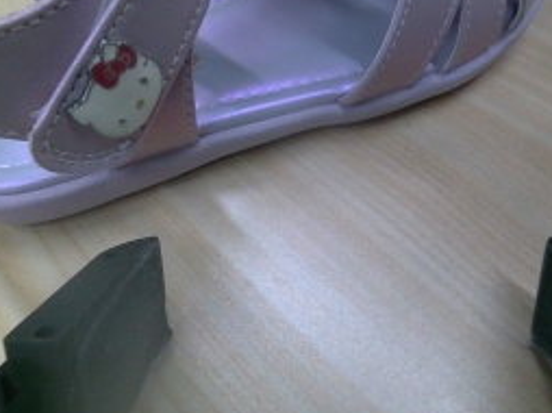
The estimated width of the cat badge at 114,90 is 0.4 inches.
